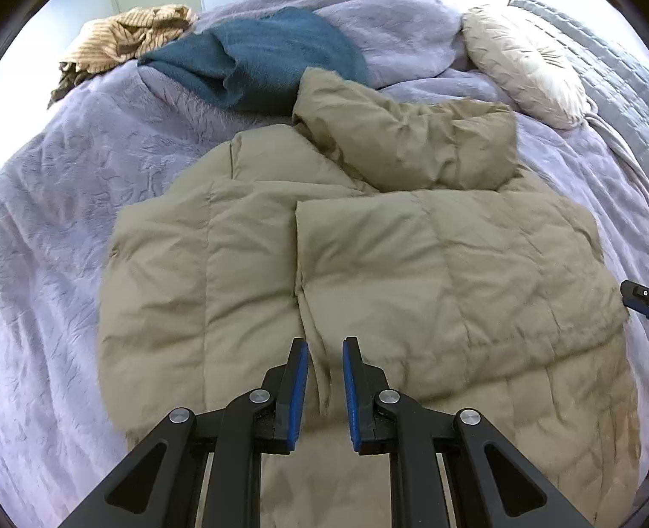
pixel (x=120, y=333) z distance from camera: 13 cm
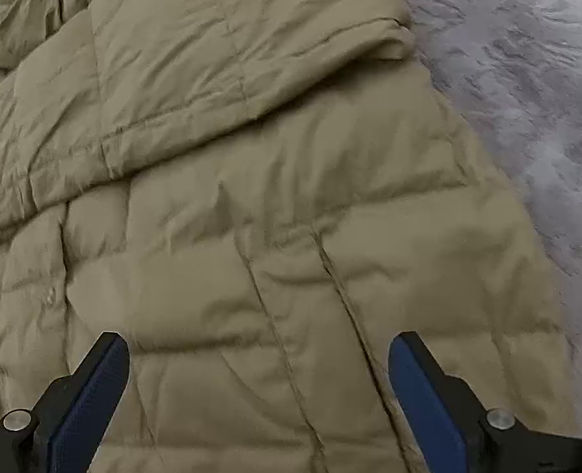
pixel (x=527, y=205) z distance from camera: 17 cm
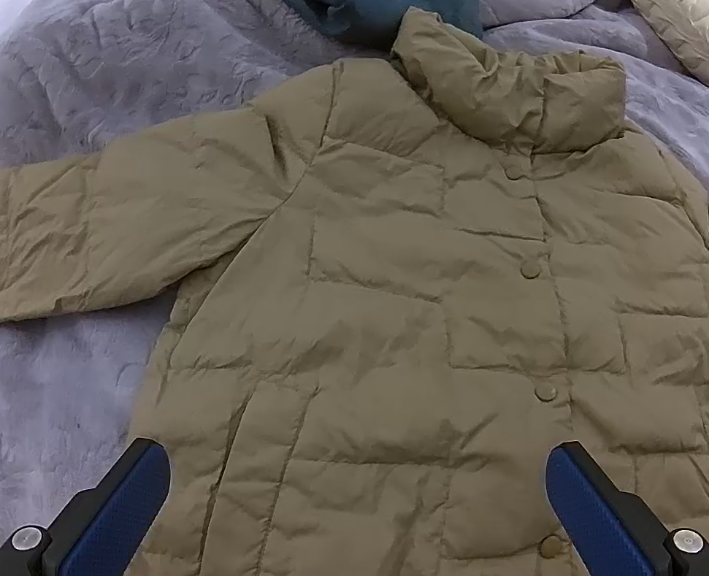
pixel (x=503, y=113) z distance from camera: 31 cm
